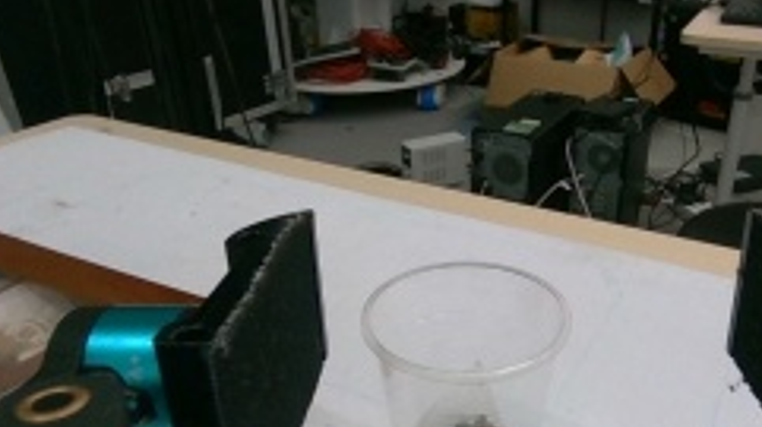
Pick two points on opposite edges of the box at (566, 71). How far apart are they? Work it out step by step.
True span: about 69.9 cm
Edge pixels: (490, 73), (664, 69)
Span in pixels = sqrt((664 - 490)^2 + (73 - 69)^2) = 174 px
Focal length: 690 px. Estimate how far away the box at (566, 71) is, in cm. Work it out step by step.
Depth = focal length * true span / span in pixels = 690 * 69.9 / 174 = 277.2 cm
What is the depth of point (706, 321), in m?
0.397
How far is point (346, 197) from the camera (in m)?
0.539
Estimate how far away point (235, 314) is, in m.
0.080
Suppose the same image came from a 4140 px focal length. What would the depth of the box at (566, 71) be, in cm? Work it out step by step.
Depth = focal length * true span / span in pixels = 4140 * 69.9 / 174 = 1663.1 cm
